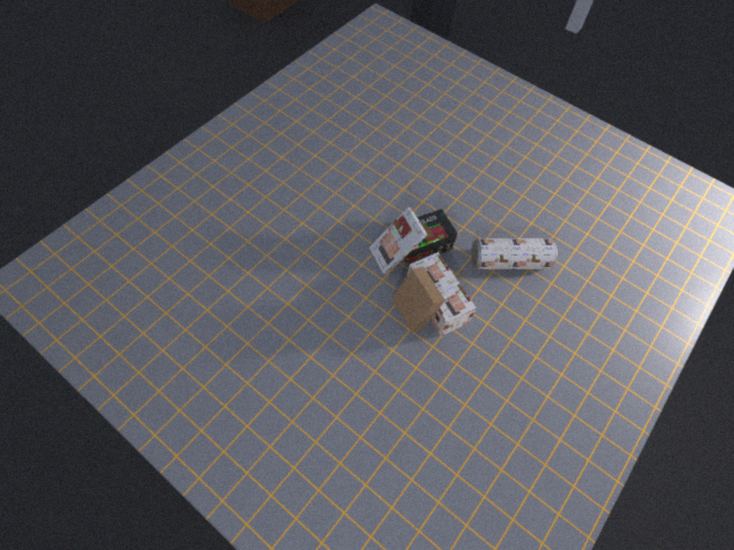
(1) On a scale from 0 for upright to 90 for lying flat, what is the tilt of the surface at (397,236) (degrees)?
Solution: 39
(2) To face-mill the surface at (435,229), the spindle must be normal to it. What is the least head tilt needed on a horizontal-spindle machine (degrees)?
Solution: 90
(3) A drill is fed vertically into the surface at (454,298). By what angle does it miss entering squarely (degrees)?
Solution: 0
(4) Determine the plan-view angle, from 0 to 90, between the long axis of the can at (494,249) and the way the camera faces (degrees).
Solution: 84
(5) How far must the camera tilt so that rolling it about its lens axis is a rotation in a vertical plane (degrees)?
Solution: 59
